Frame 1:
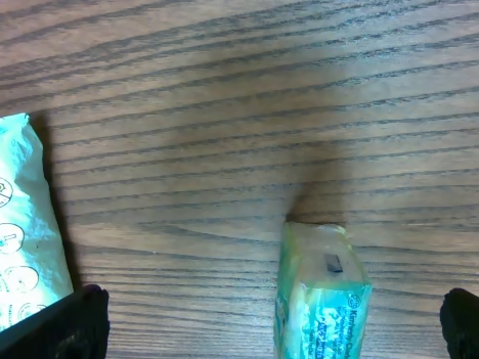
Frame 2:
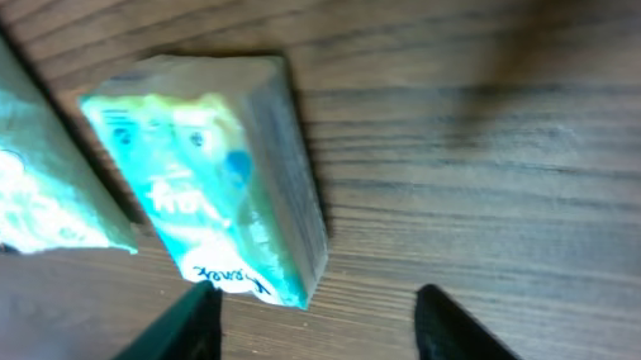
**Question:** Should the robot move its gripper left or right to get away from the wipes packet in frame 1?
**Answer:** left

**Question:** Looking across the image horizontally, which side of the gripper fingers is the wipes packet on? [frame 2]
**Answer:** left

